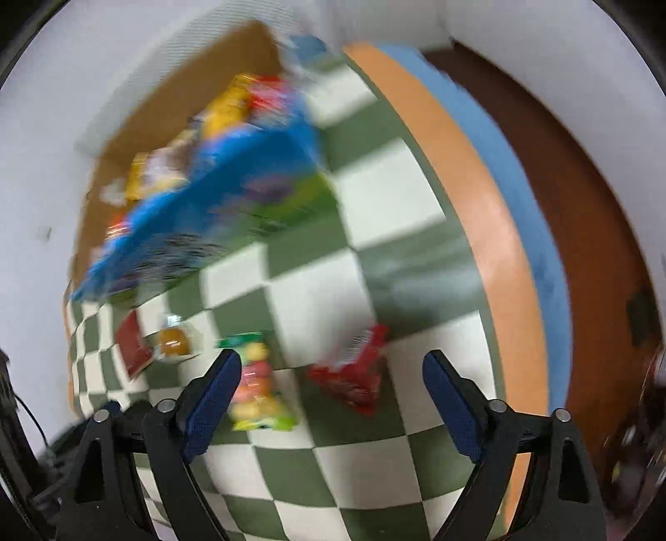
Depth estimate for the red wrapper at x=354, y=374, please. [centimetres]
roughly 15.0 centimetres

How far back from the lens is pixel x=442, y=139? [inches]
roughly 6.5 inches

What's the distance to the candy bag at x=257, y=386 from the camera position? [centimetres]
roughly 18.2 centimetres

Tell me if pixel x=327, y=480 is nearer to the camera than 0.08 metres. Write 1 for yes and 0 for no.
0

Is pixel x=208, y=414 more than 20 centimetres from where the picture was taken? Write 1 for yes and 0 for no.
0

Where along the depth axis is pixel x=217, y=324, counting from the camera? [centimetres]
roughly 22.5 centimetres

